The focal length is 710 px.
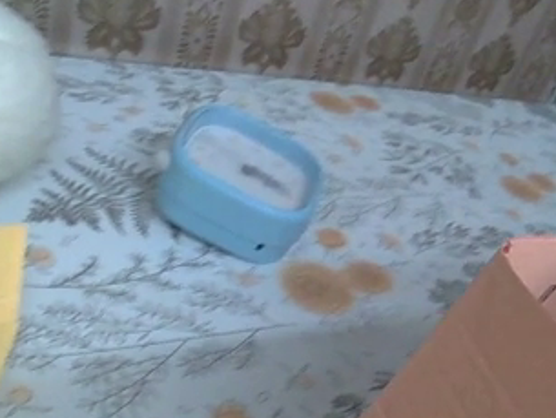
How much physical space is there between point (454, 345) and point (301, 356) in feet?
0.664

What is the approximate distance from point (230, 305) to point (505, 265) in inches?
9.35

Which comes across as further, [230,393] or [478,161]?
[478,161]

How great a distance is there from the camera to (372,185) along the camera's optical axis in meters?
0.539

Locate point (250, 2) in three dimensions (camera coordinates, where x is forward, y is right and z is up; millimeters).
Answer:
(640, -23, 176)

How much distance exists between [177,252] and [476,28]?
0.502 meters

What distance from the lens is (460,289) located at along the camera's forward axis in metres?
0.458

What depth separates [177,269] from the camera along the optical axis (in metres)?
0.389

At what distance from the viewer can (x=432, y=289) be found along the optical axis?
449 millimetres

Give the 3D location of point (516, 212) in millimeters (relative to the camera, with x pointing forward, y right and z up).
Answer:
(576, 194, -4)

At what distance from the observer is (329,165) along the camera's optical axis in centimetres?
54.3

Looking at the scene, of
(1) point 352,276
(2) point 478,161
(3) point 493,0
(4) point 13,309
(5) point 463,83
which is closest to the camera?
(4) point 13,309

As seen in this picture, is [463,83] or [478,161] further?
[463,83]

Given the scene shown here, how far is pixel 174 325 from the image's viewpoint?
35.2 cm

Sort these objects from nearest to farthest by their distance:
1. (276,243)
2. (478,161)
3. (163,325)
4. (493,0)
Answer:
(163,325) → (276,243) → (478,161) → (493,0)

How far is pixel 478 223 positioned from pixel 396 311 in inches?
6.13

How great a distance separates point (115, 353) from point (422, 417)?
19.1 cm

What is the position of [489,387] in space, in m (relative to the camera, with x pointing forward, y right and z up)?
(0.154, 0.047, -0.040)

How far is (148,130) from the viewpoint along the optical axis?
0.505 m

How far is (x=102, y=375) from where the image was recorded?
0.313 meters

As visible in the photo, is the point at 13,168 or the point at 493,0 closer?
the point at 13,168

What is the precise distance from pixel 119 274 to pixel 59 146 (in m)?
0.122

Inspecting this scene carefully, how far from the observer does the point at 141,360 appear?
0.327 metres
